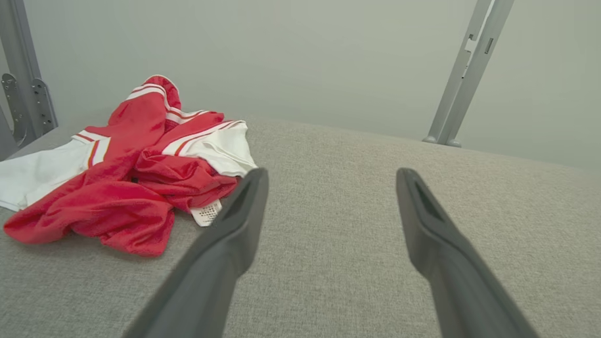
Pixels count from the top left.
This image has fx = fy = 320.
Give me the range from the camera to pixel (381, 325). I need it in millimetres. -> 219 millimetres.
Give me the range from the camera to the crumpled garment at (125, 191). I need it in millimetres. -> 252 millimetres.
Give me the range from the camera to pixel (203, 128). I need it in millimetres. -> 386 millimetres.
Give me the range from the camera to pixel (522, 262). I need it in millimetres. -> 276 millimetres.
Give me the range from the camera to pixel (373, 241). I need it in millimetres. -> 279 millimetres.
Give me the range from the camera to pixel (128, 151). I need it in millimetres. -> 278 millimetres.
